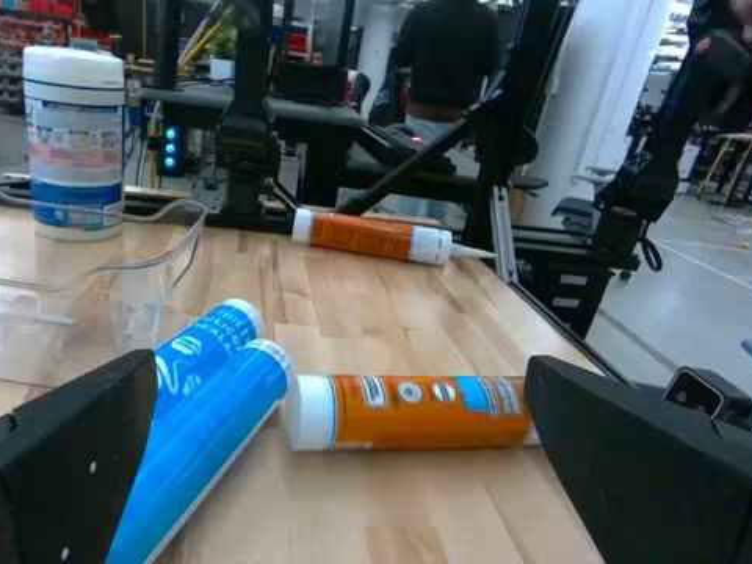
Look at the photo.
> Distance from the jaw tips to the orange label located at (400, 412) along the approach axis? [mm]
It's 177 mm.
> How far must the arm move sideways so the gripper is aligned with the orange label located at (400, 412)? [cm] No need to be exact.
From here, 5 cm to the right.
